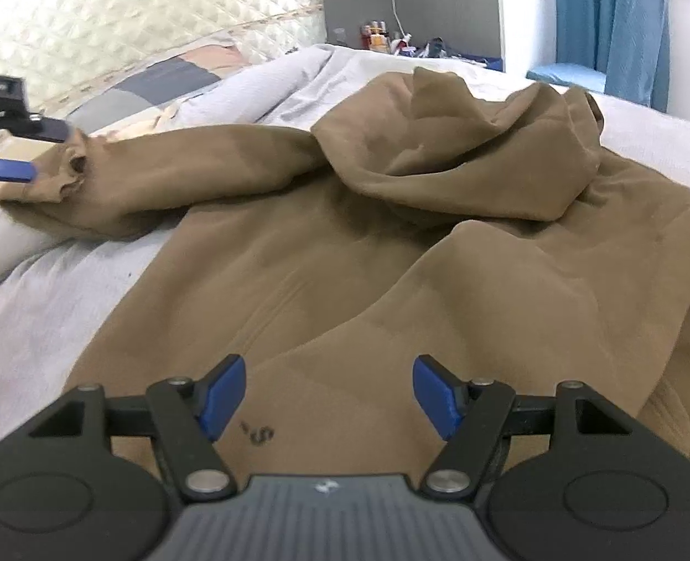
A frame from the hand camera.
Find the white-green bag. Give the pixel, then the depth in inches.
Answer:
Not found
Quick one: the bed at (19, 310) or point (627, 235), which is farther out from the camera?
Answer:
bed at (19, 310)
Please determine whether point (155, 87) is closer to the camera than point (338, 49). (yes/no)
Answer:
Yes
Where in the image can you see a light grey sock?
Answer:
No light grey sock in view
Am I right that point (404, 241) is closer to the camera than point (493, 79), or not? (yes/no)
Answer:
Yes
